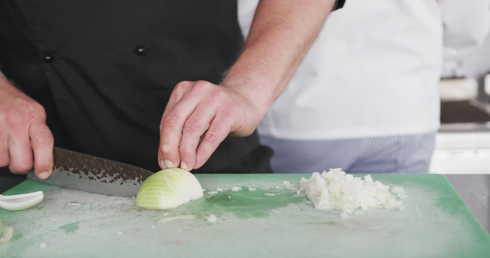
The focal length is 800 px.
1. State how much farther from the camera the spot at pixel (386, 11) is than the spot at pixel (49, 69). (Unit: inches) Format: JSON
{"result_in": 10.7}
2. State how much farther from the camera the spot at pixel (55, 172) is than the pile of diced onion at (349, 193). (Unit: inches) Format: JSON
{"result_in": 6.0}
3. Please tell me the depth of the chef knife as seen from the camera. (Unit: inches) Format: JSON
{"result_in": 41.5}
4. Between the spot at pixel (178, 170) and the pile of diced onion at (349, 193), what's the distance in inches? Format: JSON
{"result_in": 8.5}
